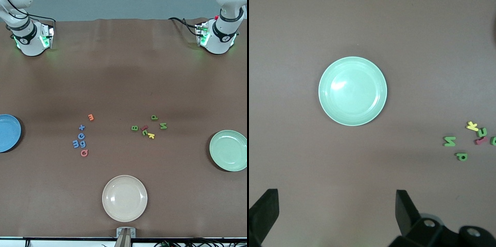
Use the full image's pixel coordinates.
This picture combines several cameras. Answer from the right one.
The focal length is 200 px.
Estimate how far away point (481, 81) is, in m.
0.583
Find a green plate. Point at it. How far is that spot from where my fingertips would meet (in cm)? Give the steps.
Where the fingertips would meet: pixel (336, 201), depth ~ 16.4 cm
Green plate: pixel (353, 91), depth ~ 60.0 cm
Forward = object depth - fingertip depth = 60.0 - 16.4 = 43.6 cm
Right of the fingertips ~ 2.2 cm
Down from the fingertips ~ -16.7 cm
Straight-line distance = sqrt(forward**2 + right**2 + down**2) = sqrt(43.6**2 + 2.2**2 + (-16.7)**2) = 46.7 cm
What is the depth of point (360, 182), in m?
0.641
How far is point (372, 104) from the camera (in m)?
0.600
